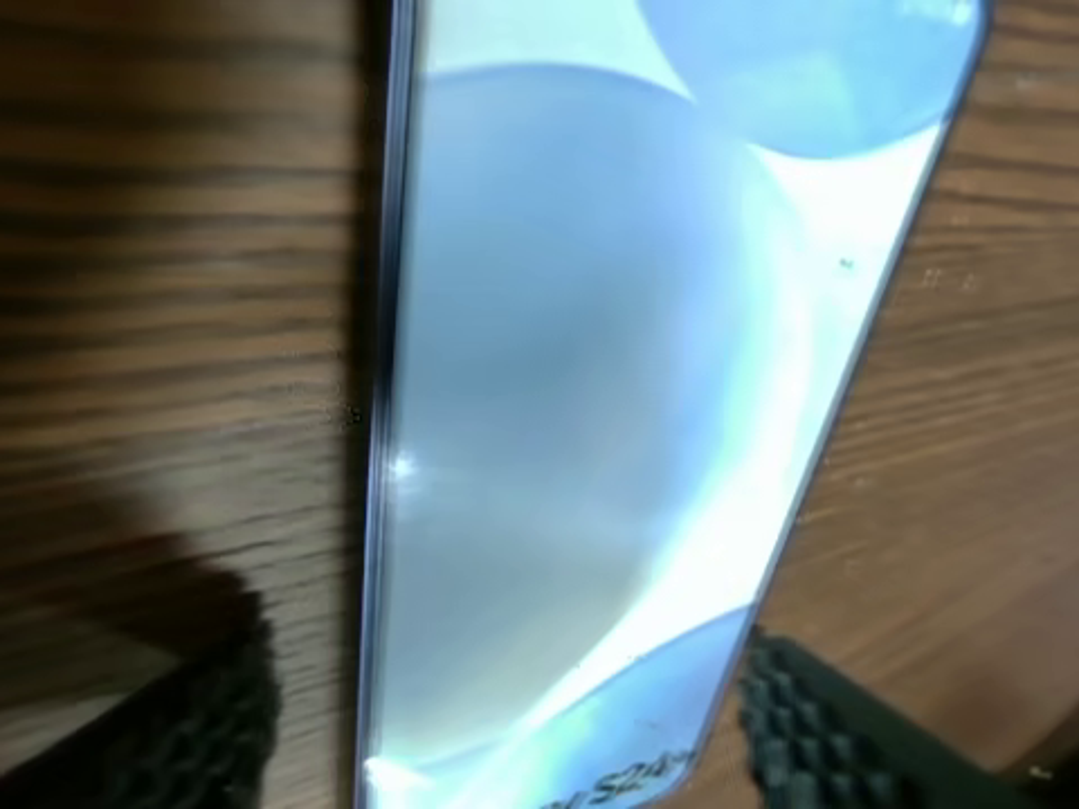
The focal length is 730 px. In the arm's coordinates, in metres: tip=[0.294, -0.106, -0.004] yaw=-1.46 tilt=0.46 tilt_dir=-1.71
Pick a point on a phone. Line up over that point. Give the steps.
Phone: at (659, 156)
Spot straight below the gripper: (482, 627)
Gap right in the picture ≈ 0.021 m
Gap up in the picture ≈ 0.061 m
Picture right, in the arm's axes = (cos(yaw), sin(yaw)) = (cos(-1.46), sin(-1.46)) = (0.111, -0.994)
Picture up, in the arm's axes = (-sin(yaw), cos(yaw)) = (0.994, 0.111)
Move = gap right × picture right + gap up × picture up = 0.021 × (0.111, -0.994) + 0.061 × (0.994, 0.111) = (0.063, -0.014) m
Target = tip + move = (0.294, -0.106) + (0.063, -0.014) = (0.357, -0.120) m
Distance to move = √(0.063² + (-0.014)²) = 0.065 m
Already lined up (within 0.02 m)? 0.065 ≥ 0.02, so no
